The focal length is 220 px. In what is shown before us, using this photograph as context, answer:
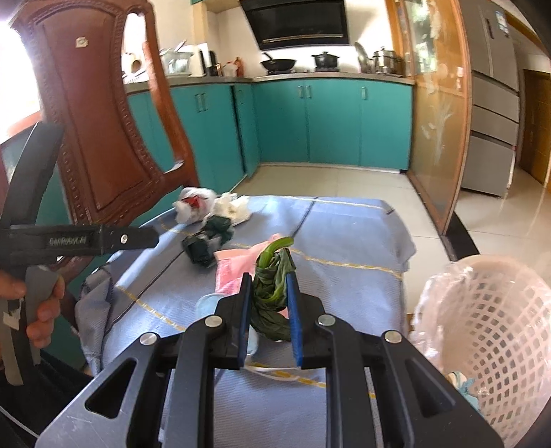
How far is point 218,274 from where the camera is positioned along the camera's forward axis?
0.680 feet

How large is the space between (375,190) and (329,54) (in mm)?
1208

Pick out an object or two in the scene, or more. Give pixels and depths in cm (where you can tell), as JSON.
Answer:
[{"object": "blue cloth", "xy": [345, 249], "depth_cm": 29.2}, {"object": "wilted green leaf", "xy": [271, 288], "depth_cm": 12.4}, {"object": "white basket", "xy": [487, 335]}]

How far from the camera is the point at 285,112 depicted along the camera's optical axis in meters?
1.580

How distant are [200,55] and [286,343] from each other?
1432 mm

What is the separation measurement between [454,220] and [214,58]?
1.945 m

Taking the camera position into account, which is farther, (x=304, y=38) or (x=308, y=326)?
(x=304, y=38)

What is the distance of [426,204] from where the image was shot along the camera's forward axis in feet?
3.701

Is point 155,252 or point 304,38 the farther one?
point 304,38

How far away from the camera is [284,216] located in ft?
1.250

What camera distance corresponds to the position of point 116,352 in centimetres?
17.4

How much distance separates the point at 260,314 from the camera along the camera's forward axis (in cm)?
11.7

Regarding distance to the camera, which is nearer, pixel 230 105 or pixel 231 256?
pixel 231 256

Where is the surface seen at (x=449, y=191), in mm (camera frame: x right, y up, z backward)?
(882, 166, -841)

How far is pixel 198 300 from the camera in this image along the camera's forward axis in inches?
9.62

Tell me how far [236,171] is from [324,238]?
1272 millimetres

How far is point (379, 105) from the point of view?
133.5cm

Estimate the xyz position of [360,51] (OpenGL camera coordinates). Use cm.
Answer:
(67.0, 134.4, -122.1)
